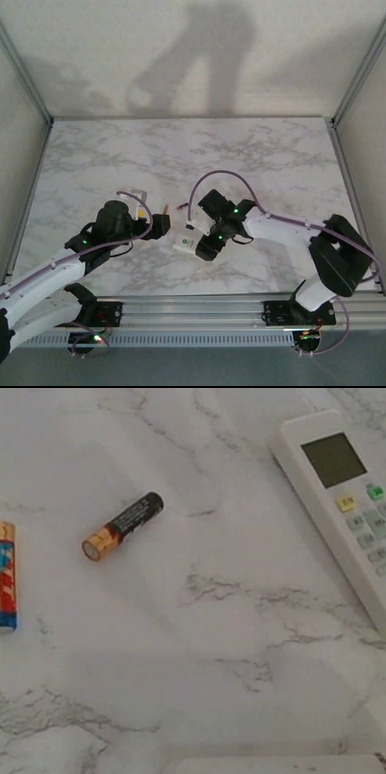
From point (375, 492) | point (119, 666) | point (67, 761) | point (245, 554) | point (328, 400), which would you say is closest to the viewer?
point (67, 761)

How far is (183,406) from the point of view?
0.300m

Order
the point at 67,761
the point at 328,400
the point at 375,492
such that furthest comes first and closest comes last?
1. the point at 328,400
2. the point at 375,492
3. the point at 67,761

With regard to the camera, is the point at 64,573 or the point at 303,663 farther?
the point at 303,663

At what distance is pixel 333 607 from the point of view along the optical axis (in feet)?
0.965

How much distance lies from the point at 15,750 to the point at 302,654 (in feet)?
0.450

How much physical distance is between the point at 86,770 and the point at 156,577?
0.283ft

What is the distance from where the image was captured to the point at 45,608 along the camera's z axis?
0.224m

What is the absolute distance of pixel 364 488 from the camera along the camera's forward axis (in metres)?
0.315

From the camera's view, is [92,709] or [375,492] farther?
[375,492]

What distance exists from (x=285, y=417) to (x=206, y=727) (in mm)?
187

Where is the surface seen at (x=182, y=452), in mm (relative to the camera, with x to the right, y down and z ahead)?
(-6, -63, 288)

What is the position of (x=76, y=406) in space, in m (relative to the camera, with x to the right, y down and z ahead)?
(-0.054, -0.081, 0.269)

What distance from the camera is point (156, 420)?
288 millimetres

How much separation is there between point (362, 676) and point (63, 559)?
15.5cm

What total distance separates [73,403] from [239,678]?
14.6 centimetres

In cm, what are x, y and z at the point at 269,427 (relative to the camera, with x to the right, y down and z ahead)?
(4.2, -8.5, 32.4)

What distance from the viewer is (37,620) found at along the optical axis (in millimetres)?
221

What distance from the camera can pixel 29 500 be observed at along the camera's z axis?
23.9 cm

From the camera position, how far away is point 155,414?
289 mm

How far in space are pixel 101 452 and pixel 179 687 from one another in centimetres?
11.2

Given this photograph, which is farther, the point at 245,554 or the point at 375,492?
the point at 375,492

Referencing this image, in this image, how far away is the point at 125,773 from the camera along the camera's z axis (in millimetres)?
214
